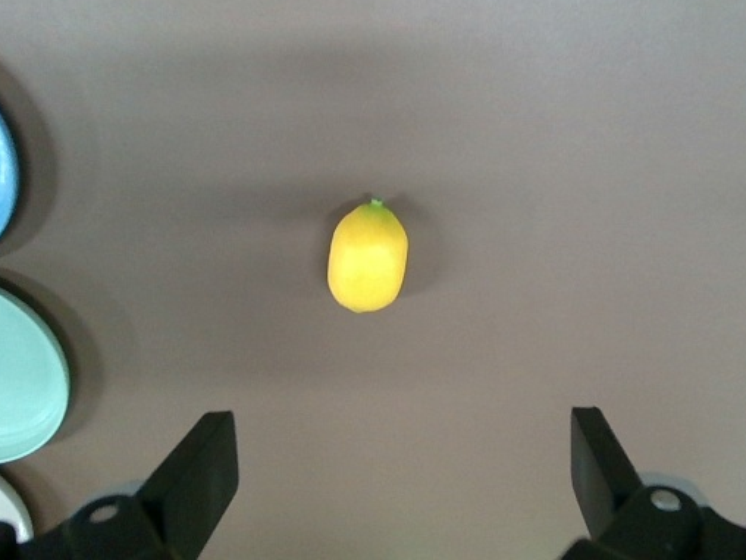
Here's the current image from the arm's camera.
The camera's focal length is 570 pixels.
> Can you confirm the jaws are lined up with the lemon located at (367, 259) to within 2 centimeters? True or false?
False.
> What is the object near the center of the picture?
a lemon
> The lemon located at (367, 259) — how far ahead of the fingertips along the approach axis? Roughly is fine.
25 centimeters.
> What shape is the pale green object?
round, like a disc
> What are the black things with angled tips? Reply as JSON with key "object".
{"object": "gripper fingers"}
